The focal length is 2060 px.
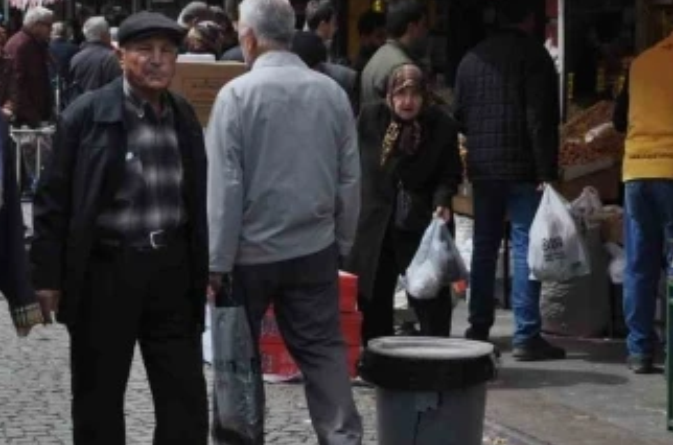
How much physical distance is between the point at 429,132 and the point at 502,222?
3.83 ft

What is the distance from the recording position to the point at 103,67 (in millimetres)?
15417

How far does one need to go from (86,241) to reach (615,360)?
491 centimetres

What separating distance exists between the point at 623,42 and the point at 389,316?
11.8 ft

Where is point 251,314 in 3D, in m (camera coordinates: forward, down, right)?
(7.58, 0.34, -0.31)

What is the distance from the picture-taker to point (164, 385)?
6714 millimetres

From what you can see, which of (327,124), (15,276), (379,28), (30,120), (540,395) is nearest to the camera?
(15,276)

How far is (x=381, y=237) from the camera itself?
9.96 metres

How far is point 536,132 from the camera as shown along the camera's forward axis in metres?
10.5

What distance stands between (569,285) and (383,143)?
1.96 metres

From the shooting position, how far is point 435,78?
15.2m

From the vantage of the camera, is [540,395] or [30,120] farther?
[30,120]

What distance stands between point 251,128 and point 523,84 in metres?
3.35

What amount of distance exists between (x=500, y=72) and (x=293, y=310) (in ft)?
10.9

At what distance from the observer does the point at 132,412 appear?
9.30 m

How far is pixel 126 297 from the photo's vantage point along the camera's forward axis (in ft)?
21.7

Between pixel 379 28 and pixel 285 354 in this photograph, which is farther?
pixel 379 28

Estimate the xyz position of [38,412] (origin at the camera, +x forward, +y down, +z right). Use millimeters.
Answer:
(9287, 859, -1346)

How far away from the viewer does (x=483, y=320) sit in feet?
35.6

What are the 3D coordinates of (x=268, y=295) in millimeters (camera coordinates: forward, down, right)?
(7556, 268, -249)

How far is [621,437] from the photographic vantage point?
875 cm

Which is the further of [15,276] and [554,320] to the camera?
[554,320]

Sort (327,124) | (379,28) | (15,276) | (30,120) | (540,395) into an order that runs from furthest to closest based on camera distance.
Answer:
(30,120)
(379,28)
(540,395)
(327,124)
(15,276)
